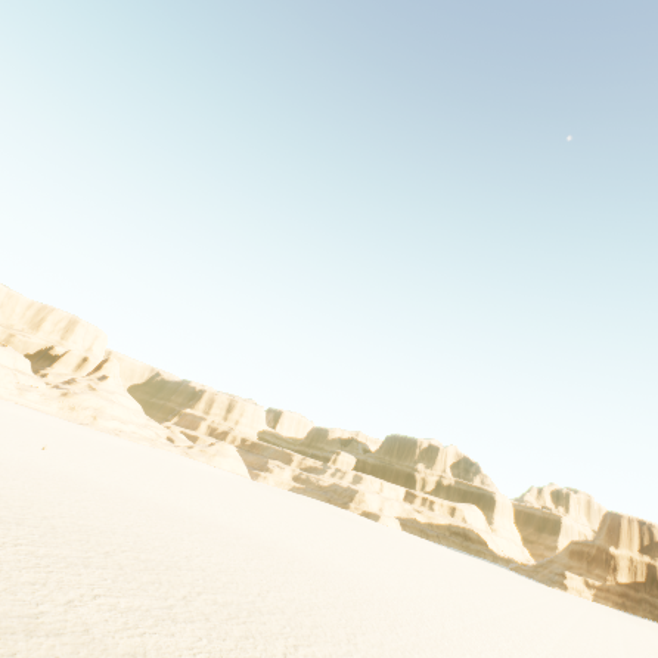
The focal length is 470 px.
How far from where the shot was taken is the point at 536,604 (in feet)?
153

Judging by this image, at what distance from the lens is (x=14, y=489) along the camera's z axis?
2222cm

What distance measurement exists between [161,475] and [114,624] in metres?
40.7

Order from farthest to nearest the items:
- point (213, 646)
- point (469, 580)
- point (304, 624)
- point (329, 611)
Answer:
point (469, 580), point (329, 611), point (304, 624), point (213, 646)

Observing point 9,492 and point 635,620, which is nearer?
point 9,492

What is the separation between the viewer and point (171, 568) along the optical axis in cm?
1767

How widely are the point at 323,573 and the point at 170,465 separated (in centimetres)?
4810

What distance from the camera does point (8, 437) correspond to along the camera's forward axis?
39756mm

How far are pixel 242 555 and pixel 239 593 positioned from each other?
6.89 metres

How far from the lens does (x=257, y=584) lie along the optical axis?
1921cm

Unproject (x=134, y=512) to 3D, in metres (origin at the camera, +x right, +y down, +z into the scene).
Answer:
(-9.33, 8.92, 25.82)

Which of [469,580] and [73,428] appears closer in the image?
[469,580]

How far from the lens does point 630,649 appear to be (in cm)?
3583

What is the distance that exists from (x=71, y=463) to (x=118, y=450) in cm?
2964

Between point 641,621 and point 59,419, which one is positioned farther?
point 59,419

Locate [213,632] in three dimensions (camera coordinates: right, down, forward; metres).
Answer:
(-2.73, 7.46, 13.04)

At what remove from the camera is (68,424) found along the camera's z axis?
76295 mm

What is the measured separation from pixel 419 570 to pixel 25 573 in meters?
36.2

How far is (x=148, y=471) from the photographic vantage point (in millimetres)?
50045

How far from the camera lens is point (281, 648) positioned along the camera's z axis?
43.9 feet

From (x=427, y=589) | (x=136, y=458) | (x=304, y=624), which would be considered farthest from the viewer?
(x=136, y=458)

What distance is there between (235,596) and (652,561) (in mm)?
88719

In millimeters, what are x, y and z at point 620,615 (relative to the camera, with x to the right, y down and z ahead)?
(40842, 39501, 65386)
